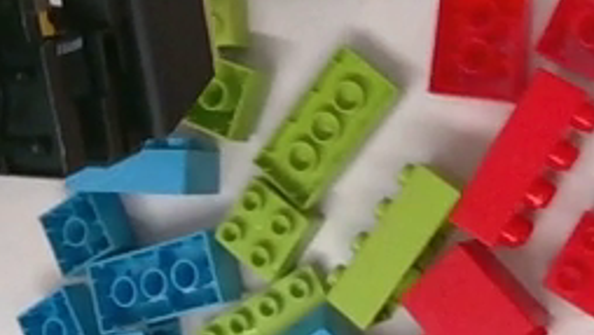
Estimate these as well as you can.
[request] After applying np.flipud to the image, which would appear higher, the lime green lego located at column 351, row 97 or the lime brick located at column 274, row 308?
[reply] The lime brick
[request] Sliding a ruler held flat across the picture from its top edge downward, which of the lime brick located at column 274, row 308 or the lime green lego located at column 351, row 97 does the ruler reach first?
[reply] The lime green lego
